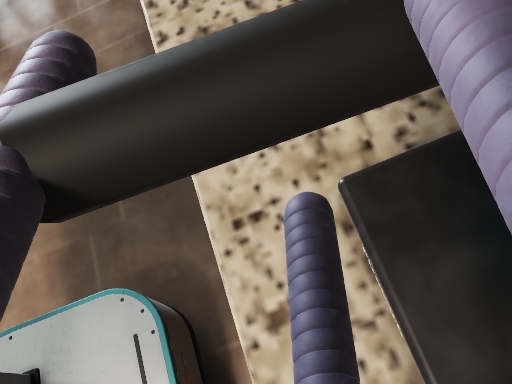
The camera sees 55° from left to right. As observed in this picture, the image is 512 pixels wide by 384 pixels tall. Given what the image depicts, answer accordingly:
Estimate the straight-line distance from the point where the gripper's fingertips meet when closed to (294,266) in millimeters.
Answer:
55

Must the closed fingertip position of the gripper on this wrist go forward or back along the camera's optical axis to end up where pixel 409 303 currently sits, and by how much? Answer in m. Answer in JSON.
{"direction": "forward", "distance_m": 0.171}

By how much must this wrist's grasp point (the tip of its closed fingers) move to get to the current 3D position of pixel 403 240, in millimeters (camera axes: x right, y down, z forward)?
(96, 64, 187)

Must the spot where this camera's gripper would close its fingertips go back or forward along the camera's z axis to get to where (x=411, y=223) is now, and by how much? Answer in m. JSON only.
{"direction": "forward", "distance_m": 0.190}

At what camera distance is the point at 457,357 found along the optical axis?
0.953 feet

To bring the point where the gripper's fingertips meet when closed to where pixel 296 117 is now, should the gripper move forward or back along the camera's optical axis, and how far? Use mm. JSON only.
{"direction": "back", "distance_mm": 43}

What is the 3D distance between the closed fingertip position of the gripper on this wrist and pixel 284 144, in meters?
0.26

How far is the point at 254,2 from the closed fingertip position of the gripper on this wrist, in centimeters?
35.3

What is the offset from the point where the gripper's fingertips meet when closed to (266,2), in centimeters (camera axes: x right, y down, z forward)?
(0.9, -14.4, 31.8)

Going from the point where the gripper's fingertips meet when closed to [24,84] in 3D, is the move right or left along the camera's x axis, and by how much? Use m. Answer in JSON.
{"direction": "left", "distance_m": 0.050}

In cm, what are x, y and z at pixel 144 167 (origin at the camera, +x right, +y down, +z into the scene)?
(-2.1, -0.5, 9.4)

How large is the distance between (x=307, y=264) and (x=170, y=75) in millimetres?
74

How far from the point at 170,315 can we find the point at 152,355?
0.13 m

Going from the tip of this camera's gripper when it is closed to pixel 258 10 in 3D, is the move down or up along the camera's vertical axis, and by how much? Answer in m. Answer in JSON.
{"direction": "up", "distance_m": 0.136}

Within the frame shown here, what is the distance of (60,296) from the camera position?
1.44 meters

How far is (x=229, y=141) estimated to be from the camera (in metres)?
0.10

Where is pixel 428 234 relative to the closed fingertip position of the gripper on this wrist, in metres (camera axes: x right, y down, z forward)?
(0.112, 0.059, 0.184)

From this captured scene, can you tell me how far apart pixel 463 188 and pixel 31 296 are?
1424mm

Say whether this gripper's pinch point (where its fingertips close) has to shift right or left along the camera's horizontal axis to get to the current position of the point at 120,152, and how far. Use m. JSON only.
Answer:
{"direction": "left", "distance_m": 0.026}

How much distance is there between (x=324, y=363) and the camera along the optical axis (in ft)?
0.40
